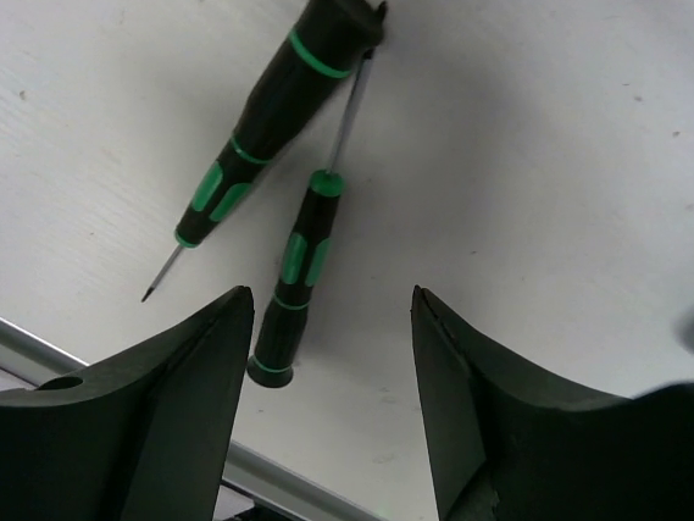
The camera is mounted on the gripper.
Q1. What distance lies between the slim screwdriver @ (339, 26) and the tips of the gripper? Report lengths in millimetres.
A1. 79mm

